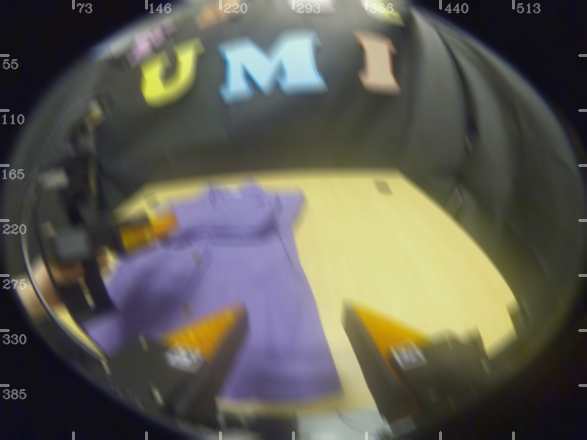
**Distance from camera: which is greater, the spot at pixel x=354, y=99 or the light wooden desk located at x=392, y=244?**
The spot at pixel x=354, y=99.

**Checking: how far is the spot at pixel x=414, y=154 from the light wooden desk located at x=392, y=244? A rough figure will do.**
~509 mm.

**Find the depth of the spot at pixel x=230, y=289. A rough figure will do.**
~270 mm.

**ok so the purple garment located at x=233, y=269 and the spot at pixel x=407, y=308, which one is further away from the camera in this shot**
The purple garment located at x=233, y=269.

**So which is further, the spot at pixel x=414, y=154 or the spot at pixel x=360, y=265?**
The spot at pixel x=414, y=154.

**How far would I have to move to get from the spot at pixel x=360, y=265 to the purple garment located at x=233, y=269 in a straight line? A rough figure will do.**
~213 mm.

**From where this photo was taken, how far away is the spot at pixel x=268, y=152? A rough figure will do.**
~657 mm.

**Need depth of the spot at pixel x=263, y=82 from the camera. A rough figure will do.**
~495 mm.

